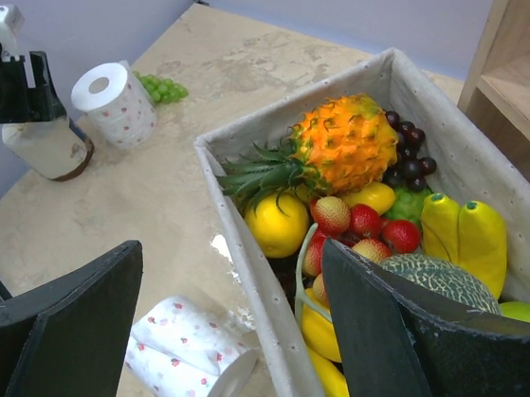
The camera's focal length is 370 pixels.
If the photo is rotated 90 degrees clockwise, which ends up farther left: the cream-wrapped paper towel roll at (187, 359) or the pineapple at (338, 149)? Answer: The cream-wrapped paper towel roll.
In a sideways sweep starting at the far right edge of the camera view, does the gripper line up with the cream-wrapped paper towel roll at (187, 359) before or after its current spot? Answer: After.
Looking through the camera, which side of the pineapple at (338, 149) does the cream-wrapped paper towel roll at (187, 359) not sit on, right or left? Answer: Right.
